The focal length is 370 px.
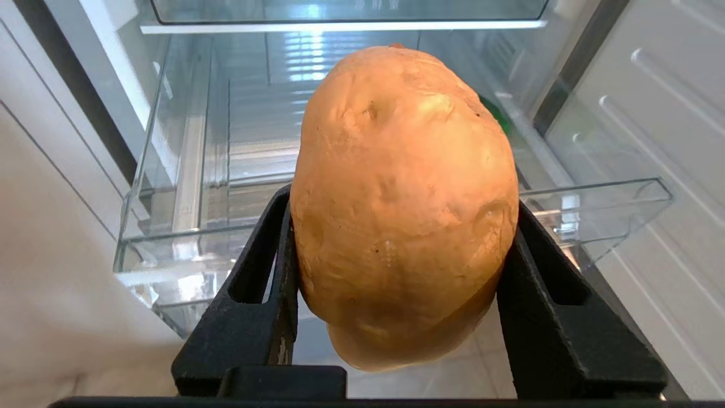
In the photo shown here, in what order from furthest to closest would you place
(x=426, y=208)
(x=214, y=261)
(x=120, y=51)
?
1. (x=120, y=51)
2. (x=214, y=261)
3. (x=426, y=208)

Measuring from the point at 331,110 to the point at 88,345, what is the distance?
1.033 metres

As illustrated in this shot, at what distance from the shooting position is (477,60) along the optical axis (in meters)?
0.580

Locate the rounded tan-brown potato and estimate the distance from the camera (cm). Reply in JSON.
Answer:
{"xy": [402, 204], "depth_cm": 7.4}

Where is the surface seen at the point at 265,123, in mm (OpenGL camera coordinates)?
(-143, 117, -516)

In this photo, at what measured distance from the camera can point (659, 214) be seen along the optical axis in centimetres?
35.1

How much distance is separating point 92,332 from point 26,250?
321 millimetres

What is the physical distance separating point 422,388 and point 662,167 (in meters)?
0.917

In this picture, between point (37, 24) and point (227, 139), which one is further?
point (227, 139)

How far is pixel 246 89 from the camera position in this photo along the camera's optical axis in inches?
21.02

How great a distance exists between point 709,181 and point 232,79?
560 mm

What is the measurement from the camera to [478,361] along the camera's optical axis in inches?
43.88

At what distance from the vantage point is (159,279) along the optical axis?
0.790 feet

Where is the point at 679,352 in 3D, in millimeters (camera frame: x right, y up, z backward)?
(296, -137, -347)

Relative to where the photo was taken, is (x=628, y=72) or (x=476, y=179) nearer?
(x=476, y=179)

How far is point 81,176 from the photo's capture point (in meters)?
0.471

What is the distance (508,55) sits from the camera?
543 millimetres

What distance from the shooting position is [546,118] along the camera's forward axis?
475 mm
